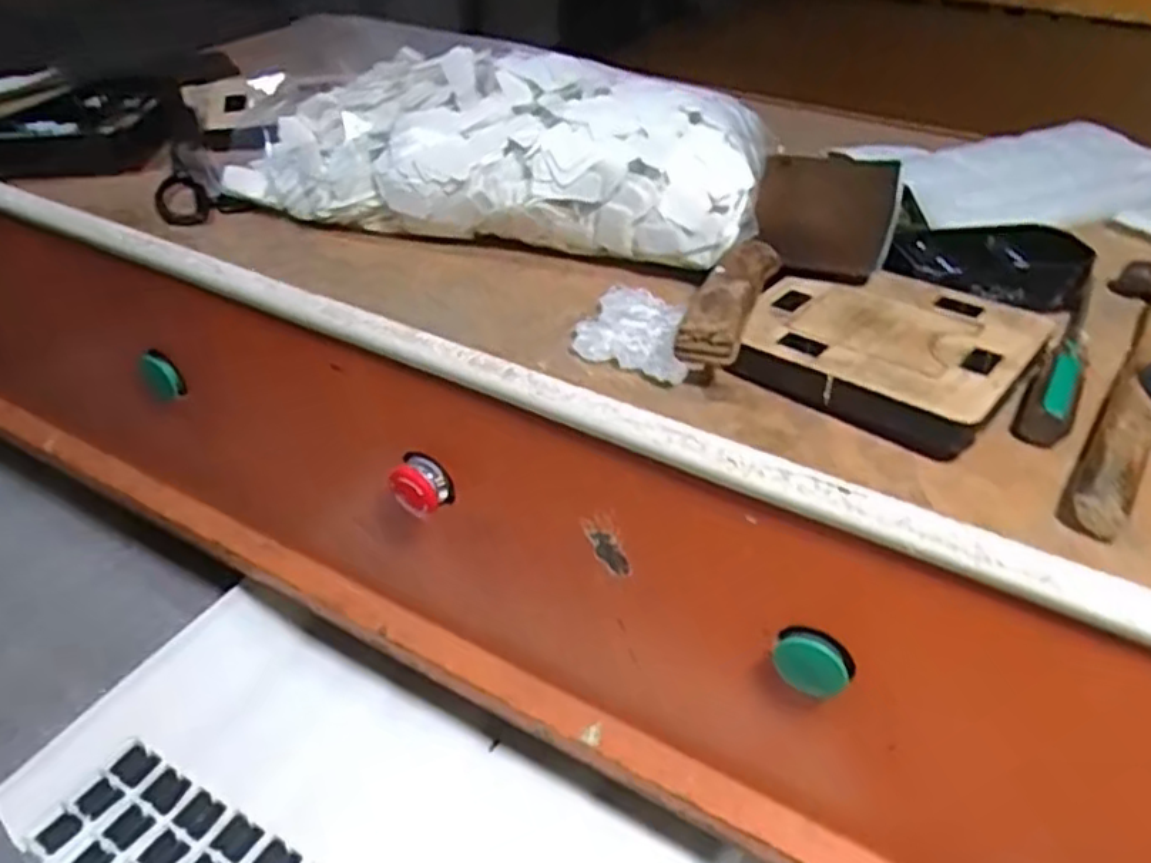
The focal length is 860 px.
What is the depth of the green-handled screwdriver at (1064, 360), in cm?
48.6
